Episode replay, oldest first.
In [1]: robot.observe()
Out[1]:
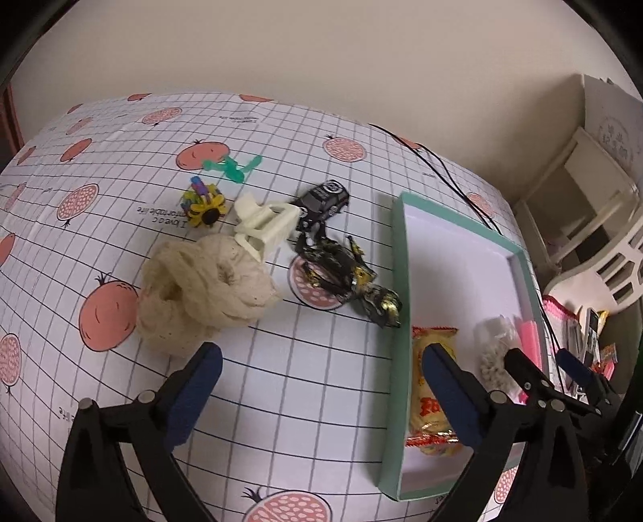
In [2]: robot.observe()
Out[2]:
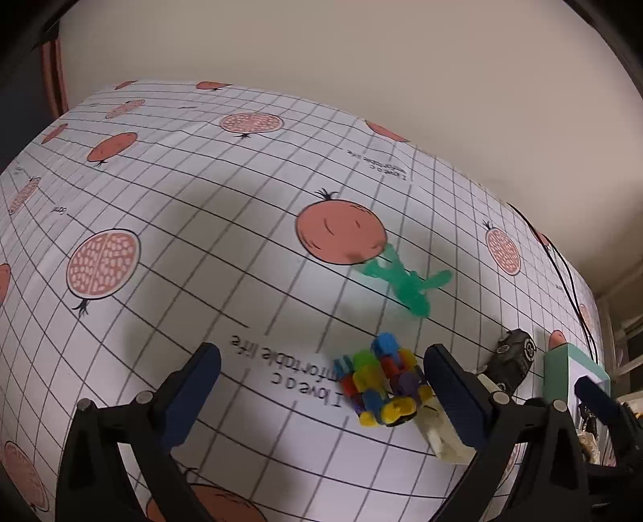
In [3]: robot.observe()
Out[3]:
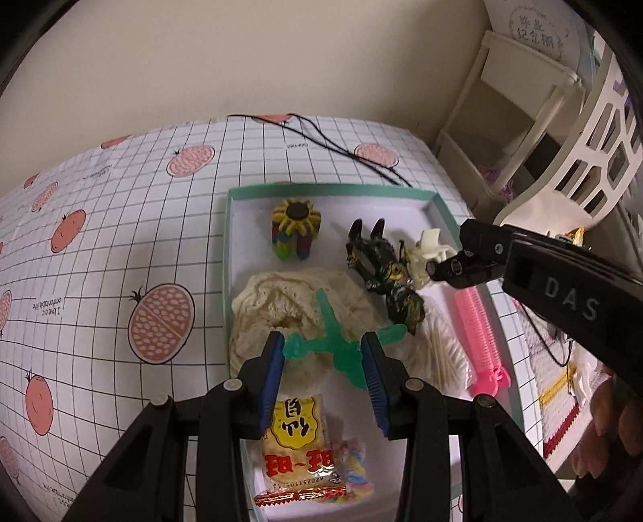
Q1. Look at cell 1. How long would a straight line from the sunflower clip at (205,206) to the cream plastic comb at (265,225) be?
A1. ~55 mm

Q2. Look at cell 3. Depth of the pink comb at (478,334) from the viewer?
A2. ~184 mm

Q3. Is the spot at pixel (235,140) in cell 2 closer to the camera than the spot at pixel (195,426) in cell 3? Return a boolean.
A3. False

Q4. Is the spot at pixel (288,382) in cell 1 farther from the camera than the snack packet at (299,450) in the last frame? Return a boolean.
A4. True

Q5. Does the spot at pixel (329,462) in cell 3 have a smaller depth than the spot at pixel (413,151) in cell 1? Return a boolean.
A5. True

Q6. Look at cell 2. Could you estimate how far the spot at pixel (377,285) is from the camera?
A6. ~163 mm

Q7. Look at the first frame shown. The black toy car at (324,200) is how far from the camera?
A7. ~222 mm

